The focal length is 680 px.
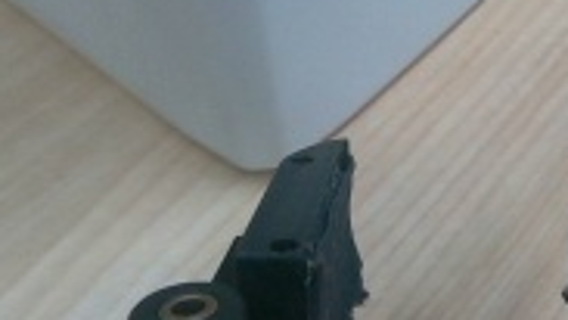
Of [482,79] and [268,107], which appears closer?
[268,107]

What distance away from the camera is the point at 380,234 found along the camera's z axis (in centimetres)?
16.3

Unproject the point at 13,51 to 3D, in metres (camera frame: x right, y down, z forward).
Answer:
(-0.075, -0.031, 0.208)

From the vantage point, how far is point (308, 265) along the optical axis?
0.07 metres

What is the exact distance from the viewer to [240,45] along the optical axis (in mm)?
128

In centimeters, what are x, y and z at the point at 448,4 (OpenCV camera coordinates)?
(4.5, -4.2, 17.9)

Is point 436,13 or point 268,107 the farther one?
point 436,13

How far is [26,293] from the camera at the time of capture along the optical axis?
0.541 feet

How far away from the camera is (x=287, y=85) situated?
5.55 inches

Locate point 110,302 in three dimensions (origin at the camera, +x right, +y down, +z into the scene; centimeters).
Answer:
(-3.8, 3.3, 16.1)

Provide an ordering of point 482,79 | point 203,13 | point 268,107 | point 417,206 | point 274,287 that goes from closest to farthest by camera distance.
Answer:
point 274,287, point 203,13, point 268,107, point 417,206, point 482,79

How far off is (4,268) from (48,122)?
0.04m

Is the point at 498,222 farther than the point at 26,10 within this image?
No

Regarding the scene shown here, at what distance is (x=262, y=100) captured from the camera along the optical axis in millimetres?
143

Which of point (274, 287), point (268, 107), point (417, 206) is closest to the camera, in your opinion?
point (274, 287)

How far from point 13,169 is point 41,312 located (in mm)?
42

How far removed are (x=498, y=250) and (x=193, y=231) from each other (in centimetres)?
7.4

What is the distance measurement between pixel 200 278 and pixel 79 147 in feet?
0.17

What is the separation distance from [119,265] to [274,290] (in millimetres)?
100

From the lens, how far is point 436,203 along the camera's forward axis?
0.17 meters

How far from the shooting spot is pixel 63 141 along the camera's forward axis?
18.8 cm

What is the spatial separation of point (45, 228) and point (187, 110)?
46 mm

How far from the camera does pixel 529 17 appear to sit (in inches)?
7.83
